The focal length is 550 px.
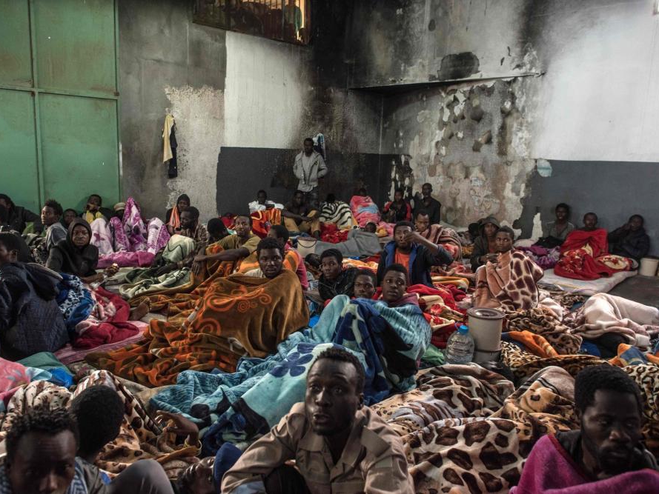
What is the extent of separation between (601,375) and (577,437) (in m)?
0.23

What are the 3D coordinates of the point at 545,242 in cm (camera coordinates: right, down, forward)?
(325, -7, 840)

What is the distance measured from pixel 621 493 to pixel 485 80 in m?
8.58

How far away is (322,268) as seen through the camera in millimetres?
4524

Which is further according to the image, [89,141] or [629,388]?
[89,141]

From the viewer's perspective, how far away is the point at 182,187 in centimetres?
900

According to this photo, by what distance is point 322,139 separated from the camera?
1064cm

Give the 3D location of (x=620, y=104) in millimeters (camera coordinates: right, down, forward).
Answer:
(4068, -1999, 7840)

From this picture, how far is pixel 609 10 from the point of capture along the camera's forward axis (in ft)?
25.7

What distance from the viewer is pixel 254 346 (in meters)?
3.89

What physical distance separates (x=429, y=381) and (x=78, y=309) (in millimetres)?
2764

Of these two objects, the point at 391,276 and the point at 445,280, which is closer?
the point at 391,276

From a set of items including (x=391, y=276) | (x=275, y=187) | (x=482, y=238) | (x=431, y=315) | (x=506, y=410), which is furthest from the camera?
(x=275, y=187)

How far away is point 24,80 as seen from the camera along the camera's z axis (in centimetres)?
714

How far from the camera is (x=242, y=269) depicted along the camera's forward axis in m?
4.92

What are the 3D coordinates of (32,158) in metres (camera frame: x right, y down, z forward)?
(-4.00, -1.20, 7.35)

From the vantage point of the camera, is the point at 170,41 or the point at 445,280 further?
the point at 170,41

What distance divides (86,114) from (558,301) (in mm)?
6602

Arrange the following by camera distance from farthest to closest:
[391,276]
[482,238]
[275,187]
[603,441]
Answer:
1. [275,187]
2. [482,238]
3. [391,276]
4. [603,441]

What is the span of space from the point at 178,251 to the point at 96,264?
992mm

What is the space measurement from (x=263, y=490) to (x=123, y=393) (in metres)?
1.08

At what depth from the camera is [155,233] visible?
7.84 meters

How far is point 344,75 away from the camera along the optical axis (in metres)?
11.1
